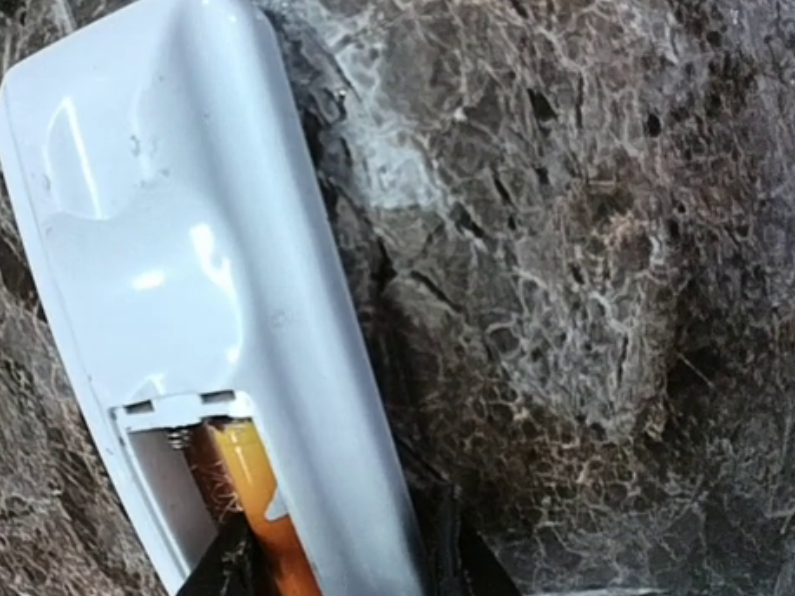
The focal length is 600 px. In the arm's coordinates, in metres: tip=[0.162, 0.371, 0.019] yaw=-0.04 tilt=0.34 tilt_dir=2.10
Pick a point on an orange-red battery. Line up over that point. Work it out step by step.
Orange-red battery: pixel (240, 445)
Spot straight below the gripper: (347, 536)
Gap right in the image: about -0.012 m
Gap up in the image: about 0.024 m
Image right, in the arm's axes = (cos(yaw), sin(yaw)) = (cos(-0.04), sin(-0.04)) = (0.999, -0.040)
Image up, in the arm's axes = (-sin(yaw), cos(yaw)) = (0.040, 0.999)
Move = gap right * image right + gap up * image up = -0.012 * (0.999, -0.040) + 0.024 * (0.040, 0.999) = (-0.011, 0.024) m
New position = tip + move = (0.162, 0.371) + (-0.011, 0.024) = (0.151, 0.395) m
Length of the move = sqrt((-0.011)^2 + 0.024^2) = 0.026 m
Lined up already (within 0.02 m)? 0.026 >= 0.02, so no
